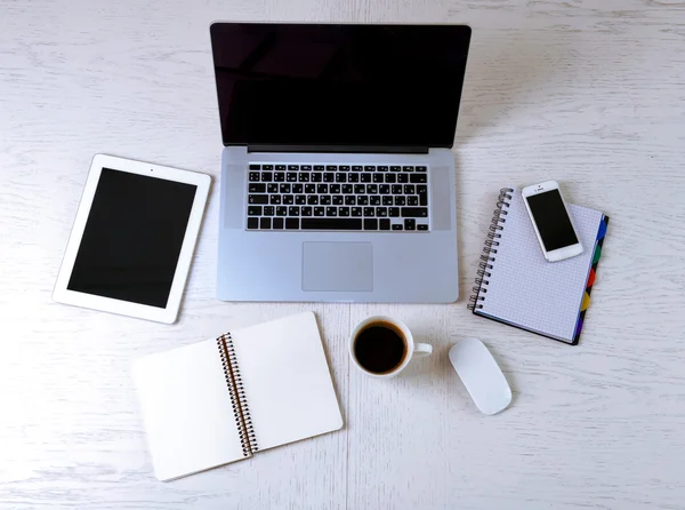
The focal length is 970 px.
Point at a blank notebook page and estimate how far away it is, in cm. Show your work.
Location: (537, 276)
Edges: (526, 327), (569, 205)
Size in the image = sqrt((569 - 526)^2 + (327 - 205)^2) = 129 px
Actual size: about 19.7 cm
Depth = focal length * actual size / size in the image = 970 * 19.7 / 129 = 148.1 cm
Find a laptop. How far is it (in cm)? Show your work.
Location: (338, 160)
Edges: (336, 300), (340, 25)
Size in the image = sqrt((340 - 336)^2 + (300 - 25)^2) = 275 px
Actual size: about 42.1 cm
Depth = focal length * actual size / size in the image = 970 * 42.1 / 275 = 148.5 cm
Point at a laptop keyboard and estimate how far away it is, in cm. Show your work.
Location: (338, 198)
Edges: (249, 196), (427, 198)
Size in the image = sqrt((427 - 249)^2 + (198 - 196)^2) = 178 px
Actual size: about 27.7 cm
Depth = focal length * actual size / size in the image = 970 * 27.7 / 178 = 150.9 cm
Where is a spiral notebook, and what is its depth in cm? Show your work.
Location: (236, 395)
Edges: (145, 427), (328, 367)
Size in the image = sqrt((328 - 145)^2 + (427 - 367)^2) = 193 px
Actual size: about 28.6 cm
Depth = focal length * actual size / size in the image = 970 * 28.6 / 193 = 143.7 cm
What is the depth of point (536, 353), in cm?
145.6
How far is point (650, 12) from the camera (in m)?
1.59
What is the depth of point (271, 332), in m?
1.46
